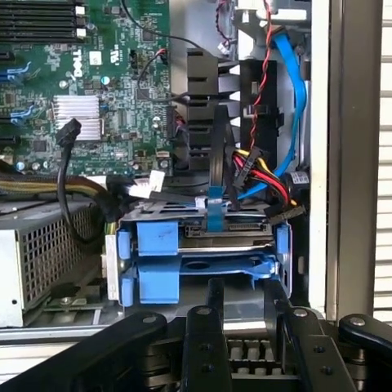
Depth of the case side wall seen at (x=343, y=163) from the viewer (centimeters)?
It's roughly 19.4 centimeters from the lens.
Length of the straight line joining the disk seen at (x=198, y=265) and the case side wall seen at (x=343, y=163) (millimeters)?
The distance is about 133 millimeters.
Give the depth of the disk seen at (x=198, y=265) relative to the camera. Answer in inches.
The disk seen at (x=198, y=265) sits about 10.1 inches away.
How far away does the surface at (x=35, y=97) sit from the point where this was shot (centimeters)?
I'd say 34.3 centimeters.
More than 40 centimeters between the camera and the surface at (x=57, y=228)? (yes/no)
no
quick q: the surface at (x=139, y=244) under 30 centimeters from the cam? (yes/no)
yes
